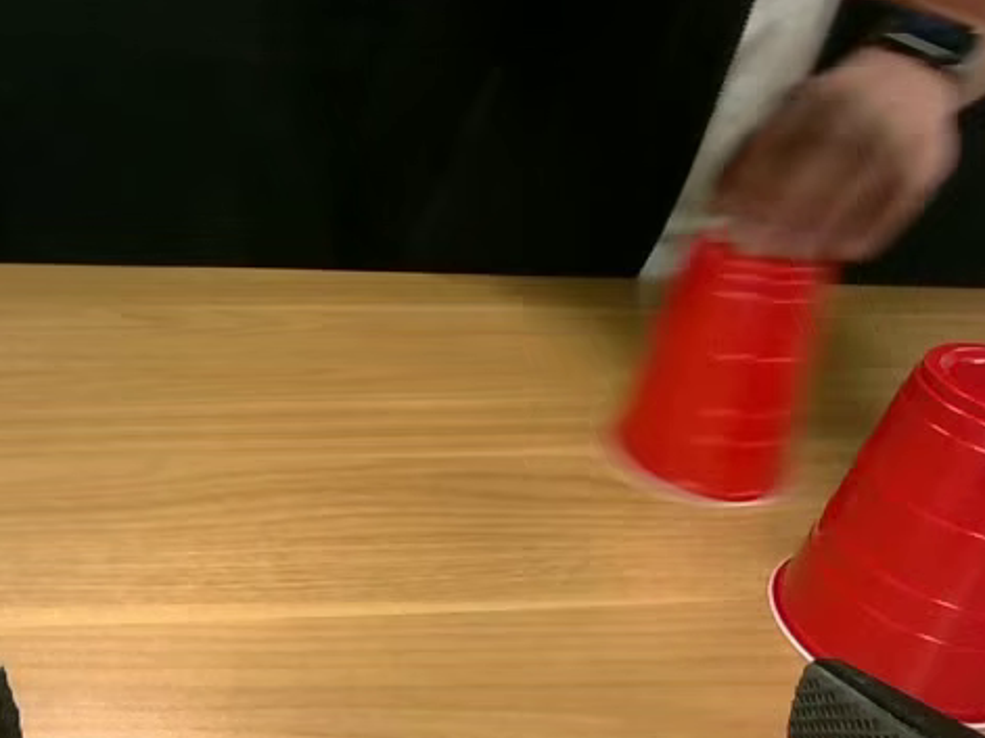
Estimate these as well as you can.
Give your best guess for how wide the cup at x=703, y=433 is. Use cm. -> roughly 7.1 cm
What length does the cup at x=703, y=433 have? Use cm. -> close to 11.5 cm
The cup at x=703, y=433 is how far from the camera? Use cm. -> I'd say 38.6 cm.
